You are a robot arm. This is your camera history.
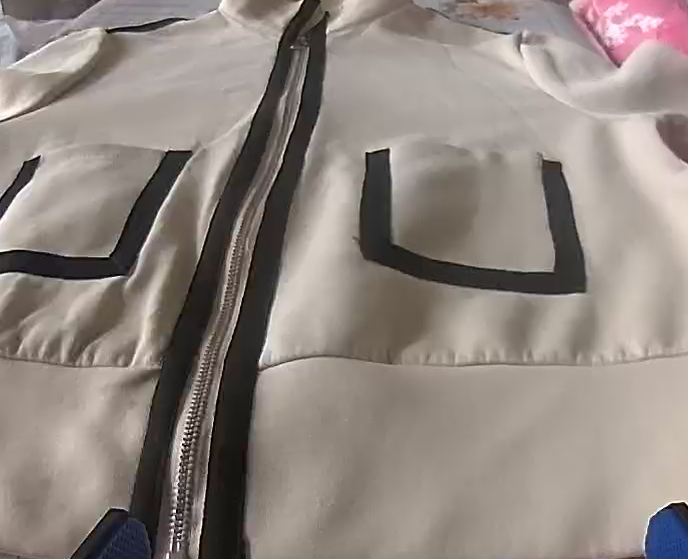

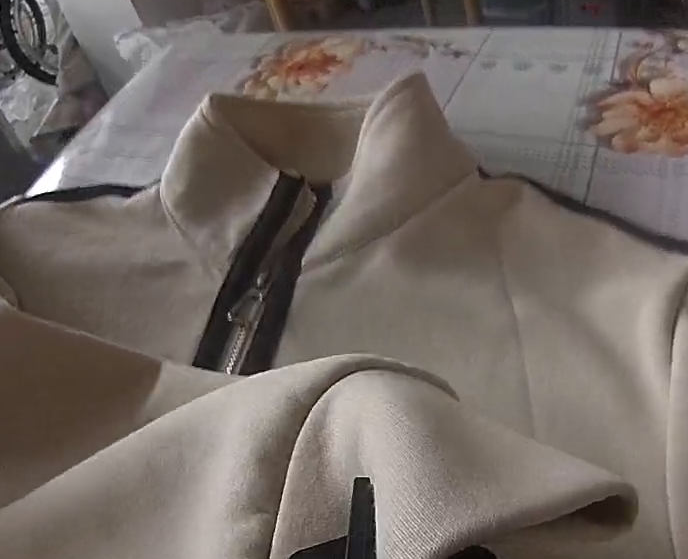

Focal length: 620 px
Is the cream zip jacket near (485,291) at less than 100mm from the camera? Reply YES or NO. NO.
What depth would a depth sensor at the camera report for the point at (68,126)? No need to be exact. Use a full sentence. Measured from the camera, the point at (68,126) is 1654mm away.
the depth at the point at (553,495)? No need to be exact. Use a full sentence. The point at (553,495) appears at a camera distance of 102mm.
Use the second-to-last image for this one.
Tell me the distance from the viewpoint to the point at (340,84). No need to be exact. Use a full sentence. The camera sees the point at (340,84) at a depth of 423mm.
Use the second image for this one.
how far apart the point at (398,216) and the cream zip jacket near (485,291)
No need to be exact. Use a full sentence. The real-world distance between the point at (398,216) and the cream zip jacket near (485,291) is approximately 51mm.
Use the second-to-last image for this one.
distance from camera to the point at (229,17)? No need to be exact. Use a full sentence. The estimated depth of the point at (229,17) from the camera is 514mm.
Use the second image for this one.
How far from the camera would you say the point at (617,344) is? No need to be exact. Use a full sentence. Relative to the camera, the point at (617,344) sits at a depth of 202mm.
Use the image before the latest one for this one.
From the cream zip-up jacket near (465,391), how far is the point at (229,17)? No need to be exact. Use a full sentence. The distance separating the cream zip-up jacket near (465,391) and the point at (229,17) is roughly 428mm.
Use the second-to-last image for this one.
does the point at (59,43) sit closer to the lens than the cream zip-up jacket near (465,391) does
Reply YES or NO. NO.
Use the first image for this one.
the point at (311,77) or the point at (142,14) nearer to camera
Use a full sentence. For the point at (311,77) versus the point at (142,14), closer to the camera is the point at (311,77).
